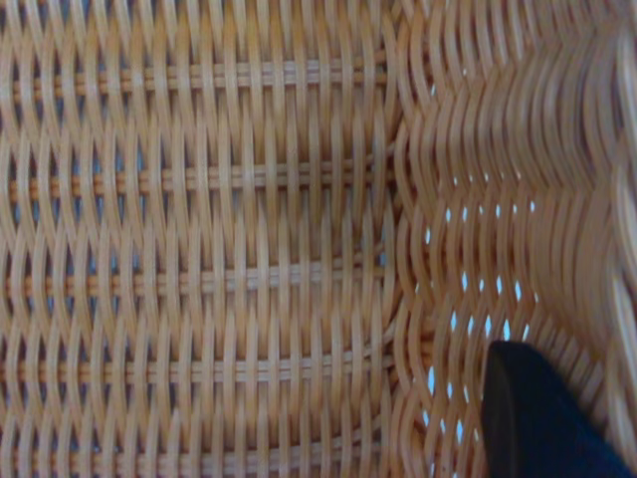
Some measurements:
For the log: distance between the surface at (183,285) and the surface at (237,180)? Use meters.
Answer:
0.033
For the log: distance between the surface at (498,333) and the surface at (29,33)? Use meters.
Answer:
0.141
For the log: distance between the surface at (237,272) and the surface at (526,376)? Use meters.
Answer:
0.086
